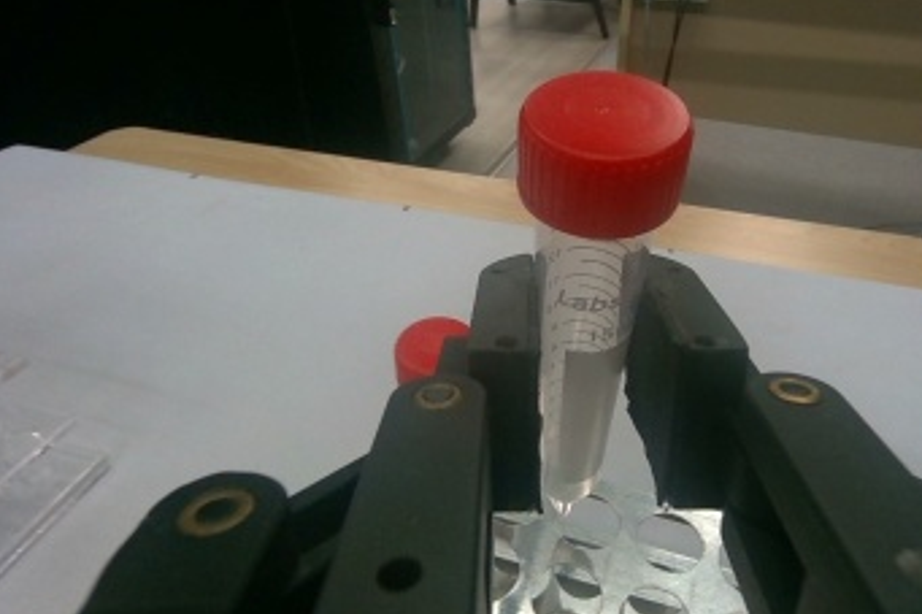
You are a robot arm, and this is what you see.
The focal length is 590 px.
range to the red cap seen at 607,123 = 6 cm
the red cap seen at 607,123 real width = 2 cm
